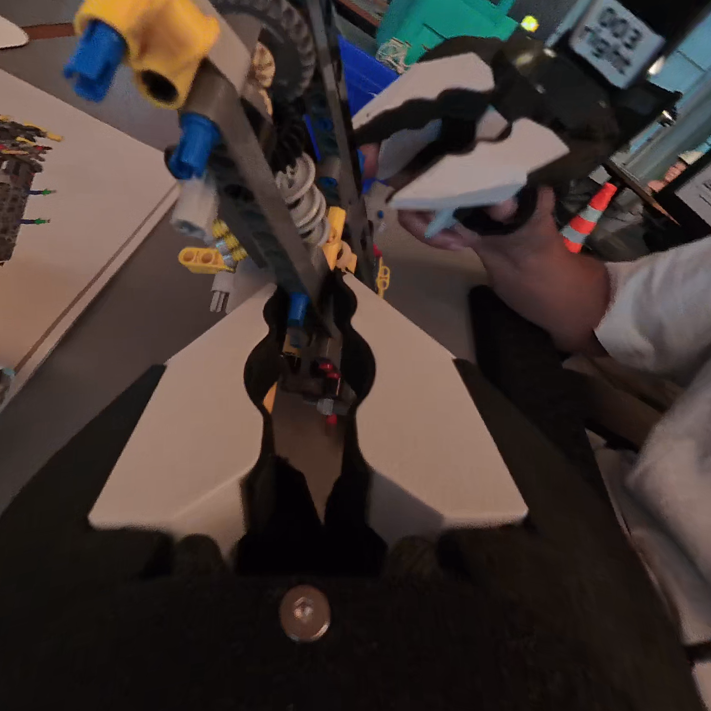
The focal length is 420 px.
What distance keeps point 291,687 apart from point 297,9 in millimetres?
112

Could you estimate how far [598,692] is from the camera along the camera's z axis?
0.050m

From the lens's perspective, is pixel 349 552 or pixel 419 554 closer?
pixel 419 554

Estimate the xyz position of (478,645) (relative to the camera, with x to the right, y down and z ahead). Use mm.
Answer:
(13, 32, 52)

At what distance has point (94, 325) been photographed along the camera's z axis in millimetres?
212

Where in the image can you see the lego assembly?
[247,119]

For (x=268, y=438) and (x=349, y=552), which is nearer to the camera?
(x=268, y=438)

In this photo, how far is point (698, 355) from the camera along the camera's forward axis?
0.411 meters

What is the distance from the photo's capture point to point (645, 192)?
3347mm

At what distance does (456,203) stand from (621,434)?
1.435ft

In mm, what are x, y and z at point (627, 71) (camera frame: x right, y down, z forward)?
(135, -144, 216)

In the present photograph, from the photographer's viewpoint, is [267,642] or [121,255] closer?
[267,642]

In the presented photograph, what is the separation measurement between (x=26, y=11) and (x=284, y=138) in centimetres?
50.0

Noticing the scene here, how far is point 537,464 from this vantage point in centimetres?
7.7

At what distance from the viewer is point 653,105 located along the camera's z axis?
1.564 meters

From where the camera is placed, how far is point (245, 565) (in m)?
0.188

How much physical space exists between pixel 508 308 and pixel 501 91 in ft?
0.856

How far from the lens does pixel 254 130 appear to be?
3.26 inches
